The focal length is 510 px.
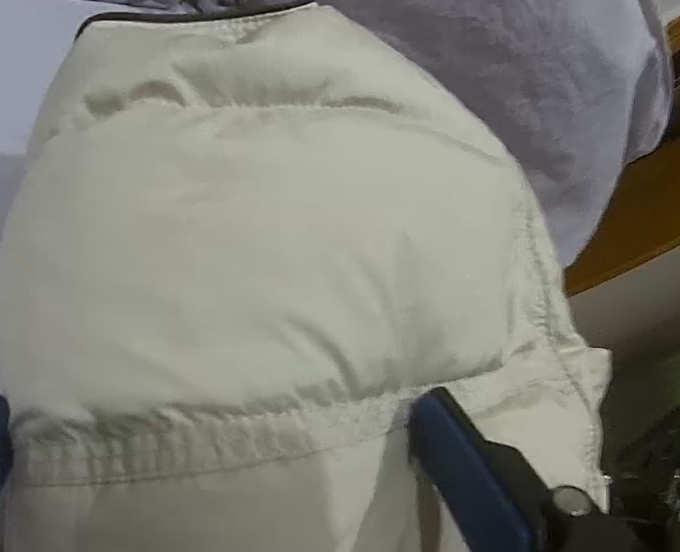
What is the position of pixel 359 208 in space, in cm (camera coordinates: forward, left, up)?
(11.7, -0.5, 1.6)

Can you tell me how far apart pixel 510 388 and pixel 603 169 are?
1.449 ft

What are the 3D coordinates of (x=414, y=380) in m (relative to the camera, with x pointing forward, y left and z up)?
(0.119, -0.019, -0.025)

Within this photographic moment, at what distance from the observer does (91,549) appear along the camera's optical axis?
0.270ft

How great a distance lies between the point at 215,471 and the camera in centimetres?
9.1

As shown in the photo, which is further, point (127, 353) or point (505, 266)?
point (505, 266)

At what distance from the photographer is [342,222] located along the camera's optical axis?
11.4 centimetres

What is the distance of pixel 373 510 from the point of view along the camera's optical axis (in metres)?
0.101

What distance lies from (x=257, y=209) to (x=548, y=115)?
34.3 centimetres

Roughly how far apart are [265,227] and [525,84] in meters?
0.309

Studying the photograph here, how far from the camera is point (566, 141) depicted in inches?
15.86

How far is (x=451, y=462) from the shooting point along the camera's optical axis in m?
0.101

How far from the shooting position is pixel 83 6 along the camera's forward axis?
0.212 metres

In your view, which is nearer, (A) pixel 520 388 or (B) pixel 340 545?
(B) pixel 340 545

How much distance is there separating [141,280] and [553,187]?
44.0cm

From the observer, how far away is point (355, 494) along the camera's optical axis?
0.100 m

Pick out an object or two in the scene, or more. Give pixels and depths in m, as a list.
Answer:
- folded cream puffer jacket (246, 303): 0.102 m
